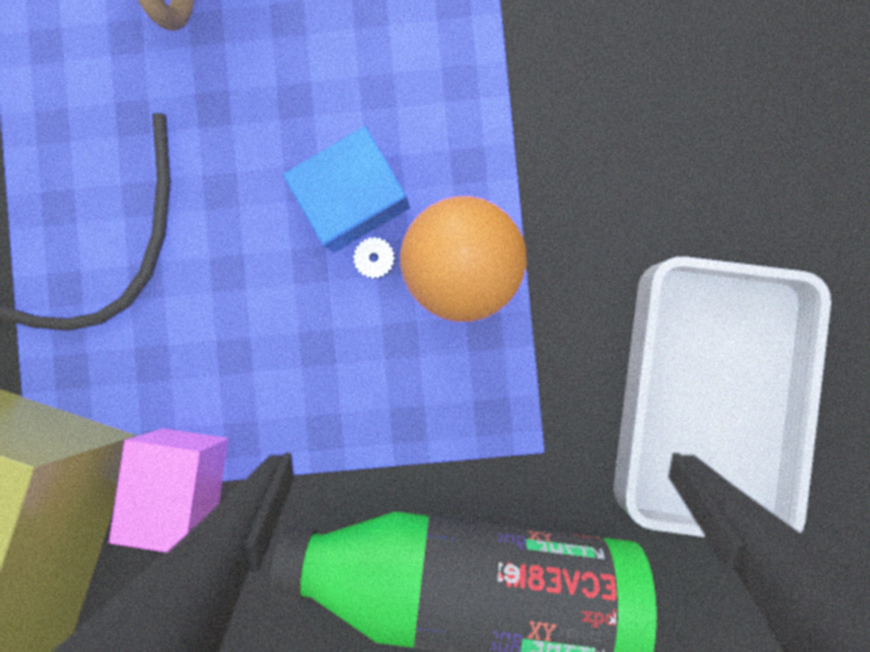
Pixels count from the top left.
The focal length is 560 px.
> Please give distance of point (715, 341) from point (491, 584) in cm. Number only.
16
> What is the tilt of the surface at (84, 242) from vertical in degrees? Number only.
90
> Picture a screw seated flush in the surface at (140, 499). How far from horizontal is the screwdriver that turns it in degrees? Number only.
90
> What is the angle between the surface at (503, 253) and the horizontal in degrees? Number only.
36
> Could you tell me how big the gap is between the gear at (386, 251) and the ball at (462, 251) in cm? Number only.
1
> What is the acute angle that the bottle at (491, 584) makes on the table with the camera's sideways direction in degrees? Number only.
7
